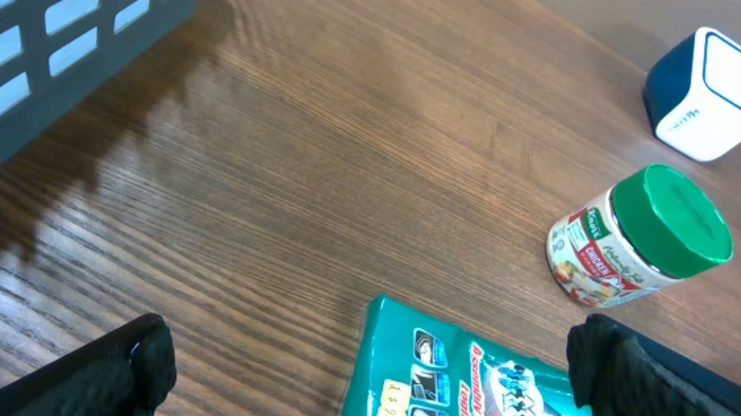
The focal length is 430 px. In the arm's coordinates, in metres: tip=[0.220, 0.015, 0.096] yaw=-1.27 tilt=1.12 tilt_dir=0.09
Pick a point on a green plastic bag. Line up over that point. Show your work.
Green plastic bag: at (436, 374)
Going straight down, the gripper lands at: (265, 407)
Error right in the picture ≈ 0.073 m
Error up in the picture ≈ 0.016 m
Picture right, in the arm's axes = (cos(yaw), sin(yaw)) = (cos(-1.27), sin(-1.27)) = (0.296, -0.955)
Picture up, in the arm's axes = (-sin(yaw), cos(yaw)) = (0.955, 0.296)
Move = error right · picture right + error up · picture up = 0.073 · (0.296, -0.955) + 0.016 · (0.955, 0.296) = (0.037, -0.065) m
Target = tip + move = (0.220, 0.015) + (0.037, -0.065) = (0.257, -0.050) m
Length of the move = √(0.037² + (-0.065)²) = 0.075 m
Lined up before moving (within 0.02 m)? 0.075 ≥ 0.02, so no
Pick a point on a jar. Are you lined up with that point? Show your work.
Jar: at (646, 236)
Going straight down, the gripper lands at: (265, 407)
Error right in the picture ≈ 0.184 m
Error up in the picture ≈ 0.087 m
Picture right, in the arm's axes = (cos(yaw), sin(yaw)) = (cos(-1.27), sin(-1.27)) = (0.296, -0.955)
Picture up, in the arm's axes = (-sin(yaw), cos(yaw)) = (0.955, 0.296)
Move = error right · picture right + error up · picture up = 0.184 · (0.296, -0.955) + 0.087 · (0.955, 0.296) = (0.138, -0.150) m
Target = tip + move = (0.220, 0.015) + (0.138, -0.150) = (0.358, -0.135) m
Length of the move = √(0.138² + (-0.150)²) = 0.204 m
Lined up (within 0.02 m)? 0.204 ≥ 0.02, so no
